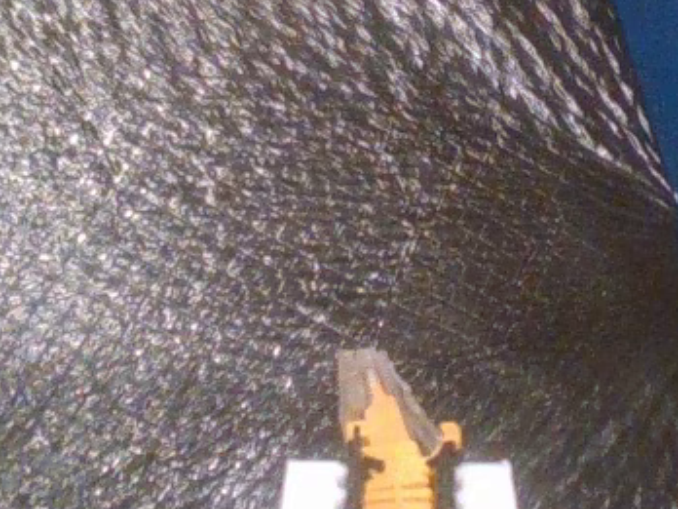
Query: how far apart the spot at pixel (304, 174) and the spot at pixel (667, 65)
Measure in centimetres.
Result: They're about 17.9 centimeters apart.
Query: For this image, is the camera closer to the spot at pixel (188, 6) or not, when compared with the spot at pixel (667, 65)?
Result: yes
Query: Let me know the depth of the spot at pixel (271, 246). Measure in centimetres.
Result: Close to 39.5 centimeters.
Query: Check whether the distance from the camera to the spot at pixel (433, 135) exceeds 62 centimeters.
Result: no
Query: Tell me the distance from the viewpoint to the spot at pixel (304, 174). Measure in centimetres.
Result: Roughly 40.3 centimeters.
